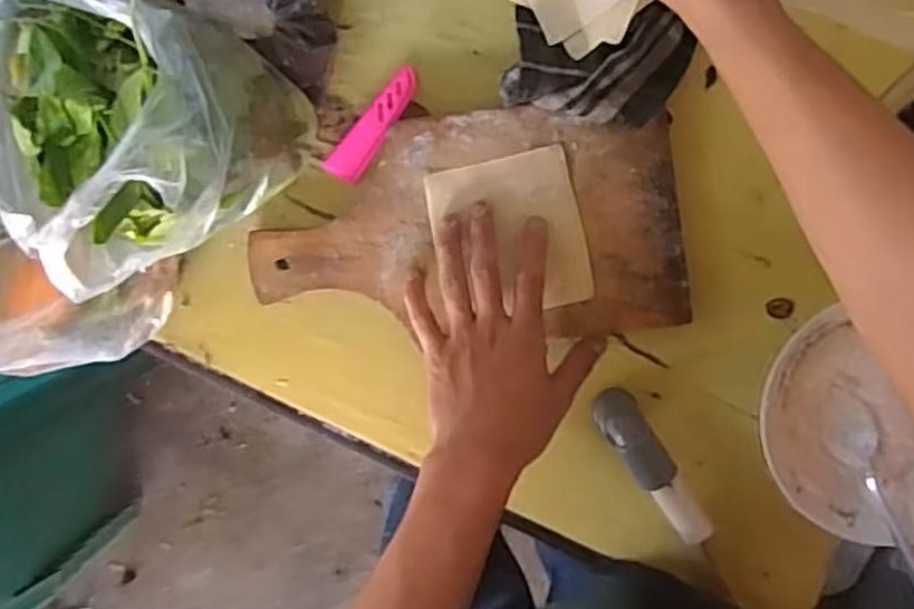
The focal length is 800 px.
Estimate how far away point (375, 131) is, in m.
0.552
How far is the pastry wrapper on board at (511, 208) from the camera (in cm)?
55.4
